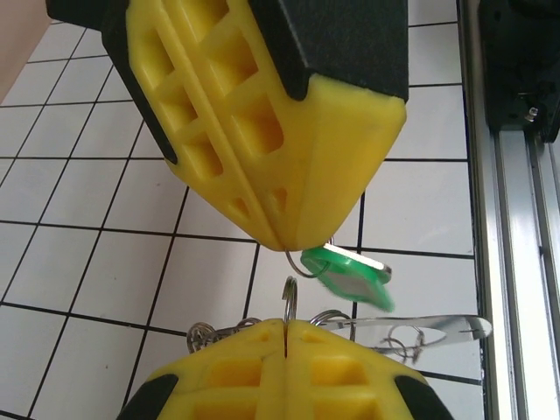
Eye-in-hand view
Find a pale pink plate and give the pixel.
pale pink plate not visible

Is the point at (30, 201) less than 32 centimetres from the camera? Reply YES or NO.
NO

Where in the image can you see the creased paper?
not in the image

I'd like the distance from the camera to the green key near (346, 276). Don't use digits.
nine centimetres

